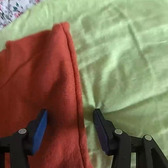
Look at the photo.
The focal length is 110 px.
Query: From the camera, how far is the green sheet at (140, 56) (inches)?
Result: Somewhere near 4.7 inches.
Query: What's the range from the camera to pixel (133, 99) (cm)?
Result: Approximately 10.7 centimeters.
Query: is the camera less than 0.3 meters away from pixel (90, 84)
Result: Yes
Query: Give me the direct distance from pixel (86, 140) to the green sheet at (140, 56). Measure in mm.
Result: Looks like 119 millimeters.
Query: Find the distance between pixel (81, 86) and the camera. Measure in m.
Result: About 0.131 meters.
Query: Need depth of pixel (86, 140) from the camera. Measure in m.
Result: Estimated at 0.107 meters.
